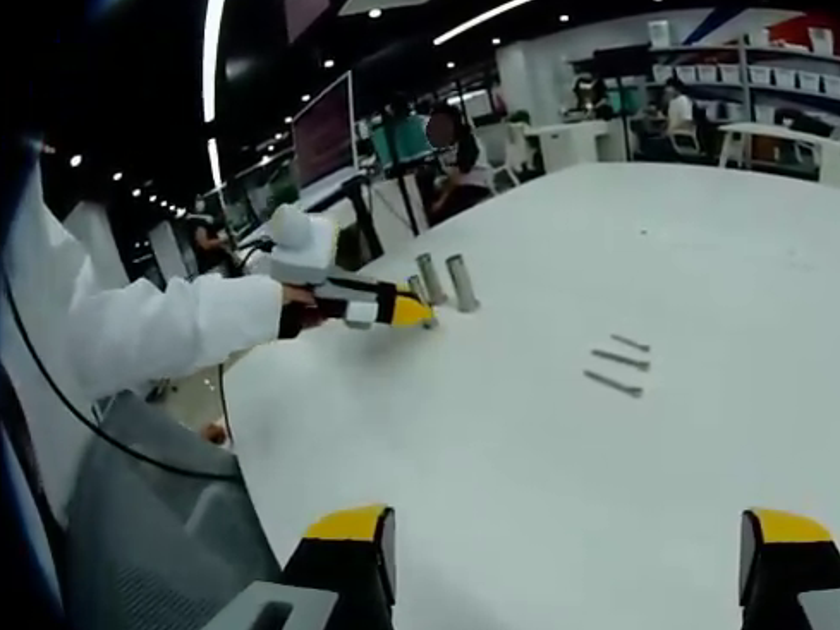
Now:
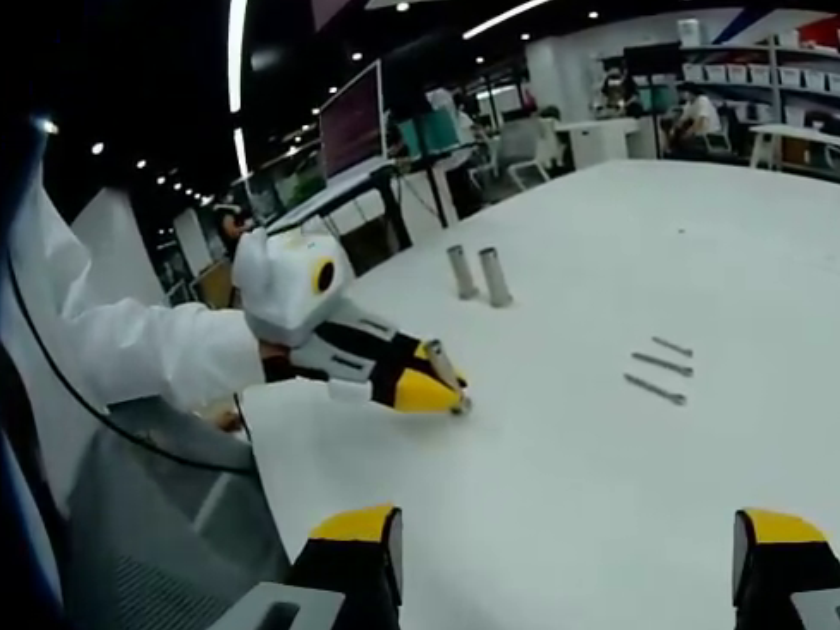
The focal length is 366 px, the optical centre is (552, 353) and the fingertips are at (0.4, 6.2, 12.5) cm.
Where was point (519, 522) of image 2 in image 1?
[490, 517]
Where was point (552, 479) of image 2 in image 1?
[518, 475]
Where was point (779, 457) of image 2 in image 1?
[739, 449]
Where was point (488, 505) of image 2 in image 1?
[461, 502]
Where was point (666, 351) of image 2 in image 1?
[624, 347]
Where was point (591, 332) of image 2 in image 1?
[554, 333]
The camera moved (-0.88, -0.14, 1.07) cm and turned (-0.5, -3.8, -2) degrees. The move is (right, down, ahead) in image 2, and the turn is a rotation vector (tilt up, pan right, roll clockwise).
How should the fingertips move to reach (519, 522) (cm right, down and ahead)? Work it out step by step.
In image 1: (490, 517)
Lens distortion: too large to triangulate
Depth by eye ≈ 19.6 cm
Right of the camera ≈ -1.9 cm
Down from the camera ≈ 9.8 cm
Offset = (right, down, depth) - fingertips = (-1.9, 9.8, 19.6) - (0.4, 6.2, 12.5) = (-2.3, 3.6, 7.1) cm
Between the fingers? no
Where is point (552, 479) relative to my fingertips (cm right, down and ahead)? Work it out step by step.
In image 1: (518, 475)
Lens distortion: too large to triangulate
Depth by eye ≈ 21.6 cm
Right of the camera ≈ 0.0 cm
Down from the camera ≈ 7.8 cm
Offset = (right, down, depth) - fingertips = (0.0, 7.8, 21.6) - (0.4, 6.2, 12.5) = (-0.4, 1.6, 9.1) cm
Between the fingers? no
